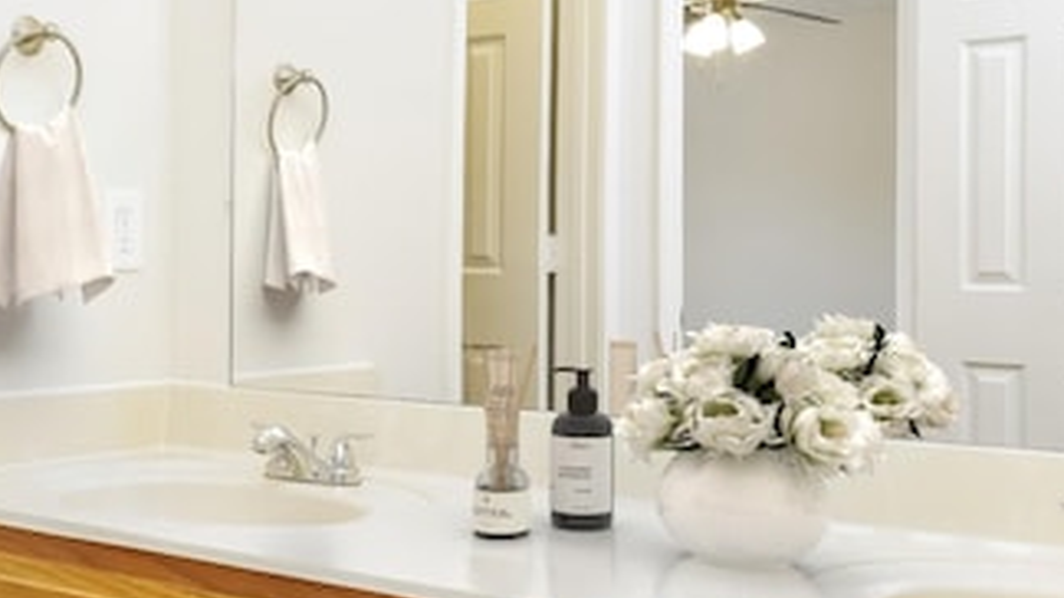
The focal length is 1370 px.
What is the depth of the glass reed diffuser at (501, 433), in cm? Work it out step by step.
Opposite edges: (503, 349), (501, 539)
True span ≈ 21.0 cm
Span in pixels = √((503 - 501)² + (539 - 349)²) = 190 px
Distance from the camera = focal length · true span / span in pixels = 1370 · 21.0 / 190 = 151.4 cm
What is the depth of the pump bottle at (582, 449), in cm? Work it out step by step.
Opposite edges: (582, 368), (581, 530)
True span ≈ 18.2 cm
Span in pixels = √((582 - 581)² + (530 - 368)²) = 162 px
Distance from the camera = focal length · true span / span in pixels = 1370 · 18.2 / 162 = 153.9 cm
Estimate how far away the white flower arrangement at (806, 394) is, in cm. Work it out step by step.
Opposite edges: (631, 396), (955, 396)
True span ≈ 32.2 cm
Span in pixels = 955 - 631 = 324 px
Distance from the camera = focal length · true span / span in pixels = 1370 · 32.2 / 324 = 136.2 cm
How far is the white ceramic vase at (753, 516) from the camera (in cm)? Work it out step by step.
Opposite edges: (658, 510), (827, 510)
True span ≈ 16.5 cm
Span in pixels = 827 - 658 = 169 px
Distance from the camera = focal length · true span / span in pixels = 1370 · 16.5 / 169 = 133.8 cm
